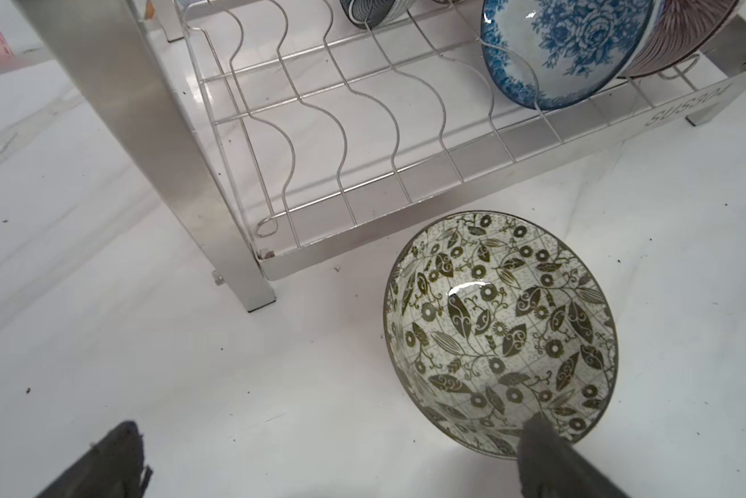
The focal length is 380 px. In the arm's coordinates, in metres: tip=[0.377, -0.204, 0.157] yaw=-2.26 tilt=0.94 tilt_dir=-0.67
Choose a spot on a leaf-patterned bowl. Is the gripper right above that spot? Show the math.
Leaf-patterned bowl: pixel (497, 318)
Spot straight below the gripper: (333, 441)
Error right in the picture: about 0.105 m
Error up in the picture: about 0.064 m
Picture right, in the arm's axes = (cos(yaw), sin(yaw)) = (cos(-2.26), sin(-2.26)) = (-0.636, -0.772)
Picture up, in the arm's axes = (-sin(yaw), cos(yaw)) = (0.772, -0.636)
Move = error right * picture right + error up * picture up = 0.105 * (-0.636, -0.772) + 0.064 * (0.772, -0.636) = (-0.017, -0.122) m
Goal = tip + move = (0.377, -0.204) + (-0.017, -0.122) = (0.360, -0.326) m
Length of the move = sqrt((-0.017)^2 + (-0.122)^2) = 0.123 m
Lined up (within 0.02 m)? 0.123 >= 0.02, so no
